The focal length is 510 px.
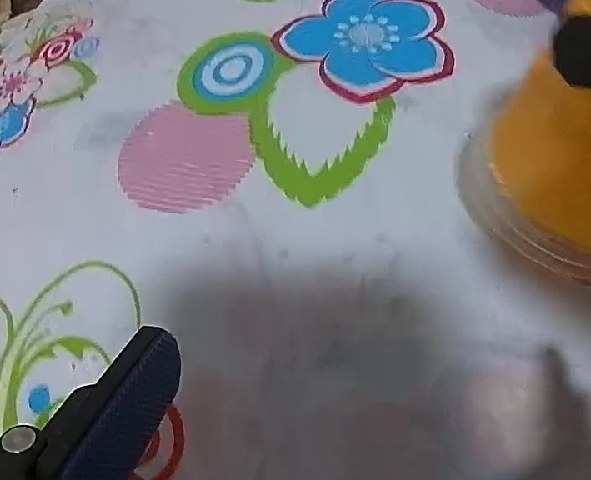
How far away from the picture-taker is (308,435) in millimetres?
136

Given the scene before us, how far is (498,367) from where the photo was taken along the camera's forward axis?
0.139 meters

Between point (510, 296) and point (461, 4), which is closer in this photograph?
point (510, 296)

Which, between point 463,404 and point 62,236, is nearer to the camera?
point 463,404

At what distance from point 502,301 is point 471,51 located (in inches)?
5.18

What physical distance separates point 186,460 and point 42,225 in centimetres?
10.7

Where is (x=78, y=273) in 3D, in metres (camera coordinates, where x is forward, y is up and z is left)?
(0.172, -0.013, 0.078)

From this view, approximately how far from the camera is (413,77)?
0.696 ft

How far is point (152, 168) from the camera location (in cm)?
19.6

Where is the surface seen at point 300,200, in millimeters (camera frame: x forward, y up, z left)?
(181, 14, -2)

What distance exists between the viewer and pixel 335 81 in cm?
21.5

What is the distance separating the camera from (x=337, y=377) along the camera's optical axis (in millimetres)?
145

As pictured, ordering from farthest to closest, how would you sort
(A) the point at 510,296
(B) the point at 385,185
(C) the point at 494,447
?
1. (B) the point at 385,185
2. (A) the point at 510,296
3. (C) the point at 494,447

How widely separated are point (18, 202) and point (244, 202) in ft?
0.327

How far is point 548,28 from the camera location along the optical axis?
0.748ft

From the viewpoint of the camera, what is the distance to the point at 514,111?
0.468 feet

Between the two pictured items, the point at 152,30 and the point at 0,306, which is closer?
the point at 0,306

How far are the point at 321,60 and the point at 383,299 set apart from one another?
4.79 inches

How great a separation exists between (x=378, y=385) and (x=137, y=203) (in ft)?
0.356

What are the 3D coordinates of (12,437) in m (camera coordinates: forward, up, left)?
(0.077, -0.036, 0.052)

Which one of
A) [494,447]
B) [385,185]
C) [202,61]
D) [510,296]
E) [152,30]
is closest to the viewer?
[494,447]

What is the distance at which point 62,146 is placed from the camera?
0.210m

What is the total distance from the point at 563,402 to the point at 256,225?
0.376 ft
